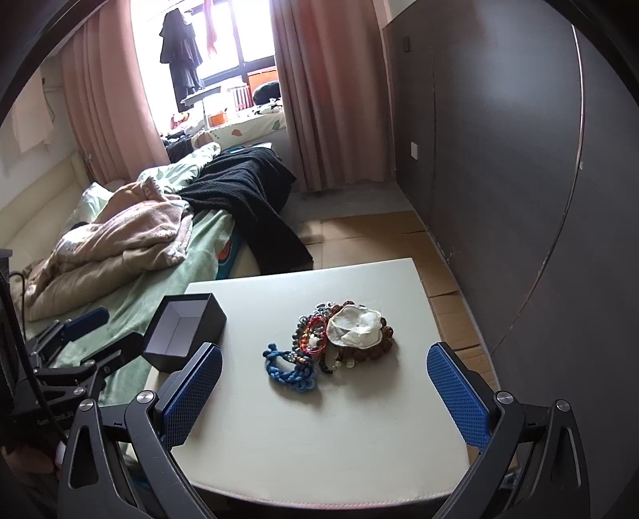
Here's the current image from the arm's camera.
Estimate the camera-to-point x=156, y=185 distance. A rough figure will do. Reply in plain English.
The distance between the lens and point x=156, y=185 is 63 centimetres.
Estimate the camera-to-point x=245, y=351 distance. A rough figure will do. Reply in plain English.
The distance between the lens and point x=245, y=351 is 33 centimetres.
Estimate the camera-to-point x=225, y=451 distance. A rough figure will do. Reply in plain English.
The distance between the lens and point x=225, y=451 is 22 centimetres.
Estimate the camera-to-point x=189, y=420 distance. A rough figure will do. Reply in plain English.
The distance between the lens and point x=189, y=420 is 7 centimetres.
